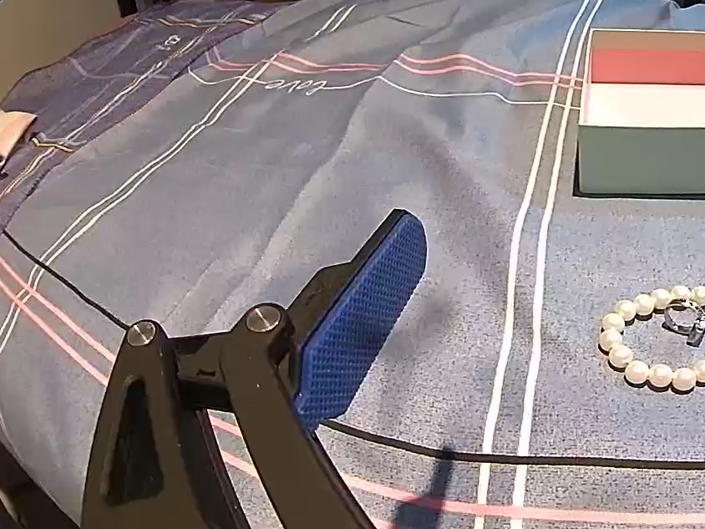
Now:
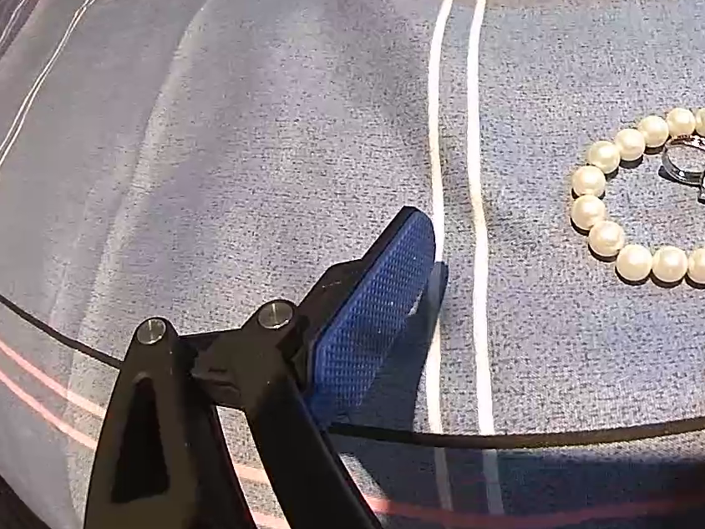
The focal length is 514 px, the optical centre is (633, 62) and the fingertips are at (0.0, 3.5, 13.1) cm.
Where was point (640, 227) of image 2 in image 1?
[644, 356]
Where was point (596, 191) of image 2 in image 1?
[617, 329]
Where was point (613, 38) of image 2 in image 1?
[641, 240]
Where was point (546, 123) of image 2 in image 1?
[589, 288]
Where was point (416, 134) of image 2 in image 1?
[498, 283]
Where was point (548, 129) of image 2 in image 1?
[590, 291]
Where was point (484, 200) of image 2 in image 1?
[542, 327]
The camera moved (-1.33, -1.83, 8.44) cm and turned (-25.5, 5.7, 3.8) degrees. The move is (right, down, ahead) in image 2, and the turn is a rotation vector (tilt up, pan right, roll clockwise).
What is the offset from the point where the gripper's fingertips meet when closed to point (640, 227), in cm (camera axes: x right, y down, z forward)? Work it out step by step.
In image 1: (644, 356)
Lens distortion: too large to triangulate
Estimated depth ≈ 14.2 cm
Right of the camera = (x - centre x) * depth / focal length = (640 - 633) * 14.2 / 514 = 0.2 cm
Down from the camera = (y - centre y) * depth / focal length = (227 - 62) * 14.2 / 514 = 4.6 cm
Offset = (right, down, depth) - fingertips = (0.2, 4.6, 14.2) - (0.0, 3.5, 13.1) = (0.2, 1.1, 1.1) cm
Between the fingers? maybe
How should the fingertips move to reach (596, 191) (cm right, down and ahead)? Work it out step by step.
In image 1: (617, 329)
Lens distortion: too large to triangulate
Estimated depth ≈ 14.4 cm
Right of the camera = (x - centre x) * depth / focal length = (596 - 633) * 14.4 / 514 = -1.0 cm
Down from the camera = (y - centre y) * depth / focal length = (191 - 62) * 14.4 / 514 = 3.6 cm
Offset = (right, down, depth) - fingertips = (-1.0, 3.6, 14.4) - (0.0, 3.5, 13.1) = (-1.0, 0.1, 1.3) cm
Between the fingers? maybe
